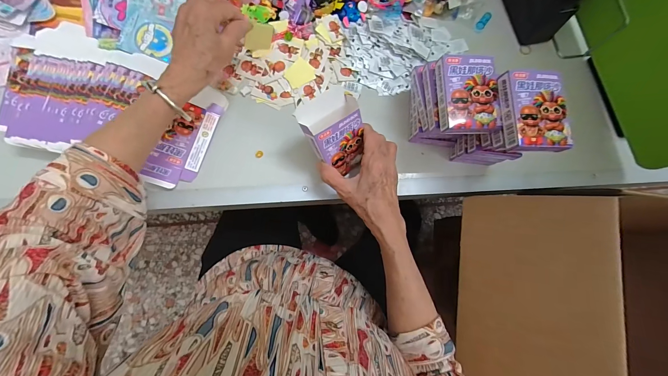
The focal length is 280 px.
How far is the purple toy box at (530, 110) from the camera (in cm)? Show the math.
Edge pixels: (535, 70), (535, 150)
Physical span ≈ 9.1 cm
Span in the image = 150 - 70 = 80 px
Distance from the camera = focal length × physical span / span in the image = 280 × 9.1 / 80 = 31.9 cm
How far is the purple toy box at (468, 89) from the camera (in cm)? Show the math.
Edge pixels: (468, 55), (468, 134)
Physical span ≈ 9.5 cm
Span in the image = 134 - 55 = 79 px
Distance from the camera = focal length × physical span / span in the image = 280 × 9.5 / 79 = 33.7 cm
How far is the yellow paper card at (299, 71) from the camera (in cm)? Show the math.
Edge pixels: (289, 83), (313, 67)
Physical span ≈ 4.4 cm
Span in the image = √((313 - 289)² + (83 - 67)²) = 29 px
Distance from the camera = focal length × physical span / span in the image = 280 × 4.4 / 29 = 42.5 cm
